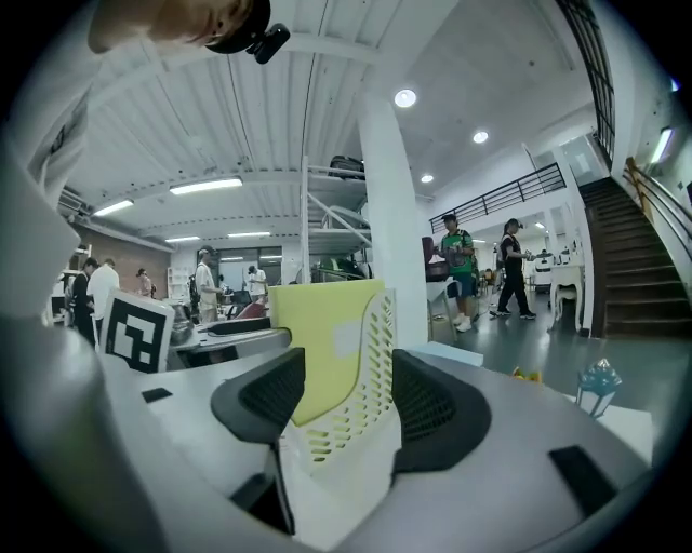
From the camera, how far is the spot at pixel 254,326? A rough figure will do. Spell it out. twenty-one centimetres
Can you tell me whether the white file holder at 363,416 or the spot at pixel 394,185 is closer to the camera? the white file holder at 363,416
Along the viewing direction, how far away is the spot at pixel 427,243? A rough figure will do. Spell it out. one hundred fifty-four centimetres
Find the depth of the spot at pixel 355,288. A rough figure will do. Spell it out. twenty-eight centimetres
